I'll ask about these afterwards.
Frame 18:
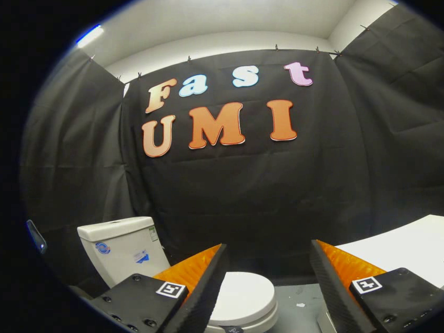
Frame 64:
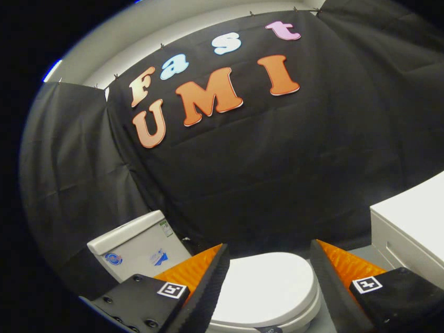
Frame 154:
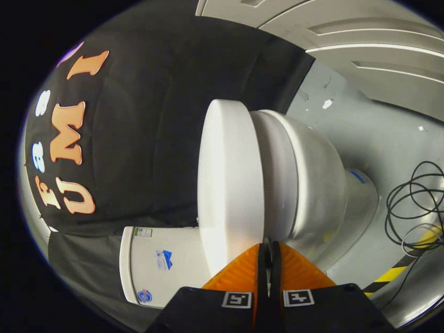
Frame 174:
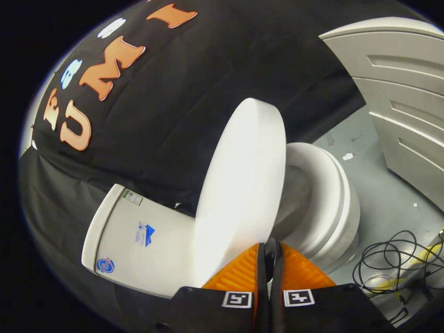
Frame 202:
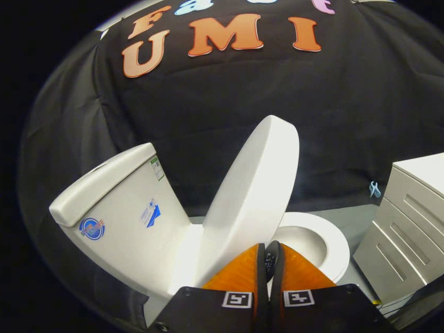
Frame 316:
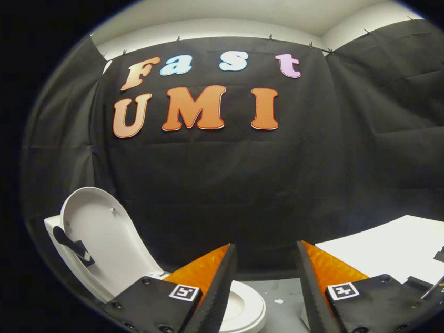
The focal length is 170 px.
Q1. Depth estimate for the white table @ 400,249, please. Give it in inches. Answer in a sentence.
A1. The depth is 9 inches.

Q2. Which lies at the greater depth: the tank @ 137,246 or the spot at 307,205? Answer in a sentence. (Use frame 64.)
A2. It would be the spot at 307,205.

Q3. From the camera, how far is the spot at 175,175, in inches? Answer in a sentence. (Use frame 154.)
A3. The depth is 48 inches.

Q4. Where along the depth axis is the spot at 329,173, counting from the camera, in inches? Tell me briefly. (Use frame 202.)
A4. Around 43 inches.

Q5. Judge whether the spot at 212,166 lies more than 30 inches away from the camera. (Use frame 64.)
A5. Yes.

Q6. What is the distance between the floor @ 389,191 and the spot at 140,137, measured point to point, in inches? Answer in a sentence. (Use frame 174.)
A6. I get 53 inches.

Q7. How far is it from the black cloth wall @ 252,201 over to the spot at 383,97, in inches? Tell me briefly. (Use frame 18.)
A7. Best guess: 55 inches.

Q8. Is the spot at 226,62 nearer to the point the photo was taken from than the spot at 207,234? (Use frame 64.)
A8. Yes.

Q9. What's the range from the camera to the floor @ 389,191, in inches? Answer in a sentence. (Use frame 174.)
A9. I'd say 15 inches.

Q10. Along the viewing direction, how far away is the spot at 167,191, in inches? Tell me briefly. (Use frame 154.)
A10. 50 inches or so.

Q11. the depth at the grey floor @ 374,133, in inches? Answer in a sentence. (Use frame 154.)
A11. That's 14 inches.

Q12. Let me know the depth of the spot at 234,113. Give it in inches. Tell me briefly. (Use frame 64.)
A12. Close to 41 inches.

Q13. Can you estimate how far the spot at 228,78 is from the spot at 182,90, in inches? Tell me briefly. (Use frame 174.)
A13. Around 11 inches, point to point.

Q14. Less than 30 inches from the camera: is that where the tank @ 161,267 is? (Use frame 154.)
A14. Yes.

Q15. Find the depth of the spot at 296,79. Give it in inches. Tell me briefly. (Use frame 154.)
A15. Estimated at 42 inches.

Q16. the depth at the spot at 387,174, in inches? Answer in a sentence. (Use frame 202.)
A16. I'd estimate 39 inches.

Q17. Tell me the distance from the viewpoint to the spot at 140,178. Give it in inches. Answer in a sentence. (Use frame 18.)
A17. The spot at 140,178 sits about 57 inches away.

